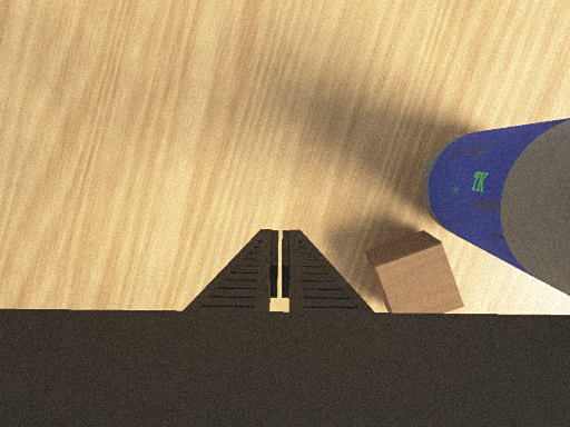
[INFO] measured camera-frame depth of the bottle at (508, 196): 14.2 centimetres
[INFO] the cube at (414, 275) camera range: 22.1 centimetres
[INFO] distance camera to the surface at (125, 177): 26.0 centimetres
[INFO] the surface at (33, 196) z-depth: 26.5 centimetres
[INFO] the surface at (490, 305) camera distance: 25.8 centimetres
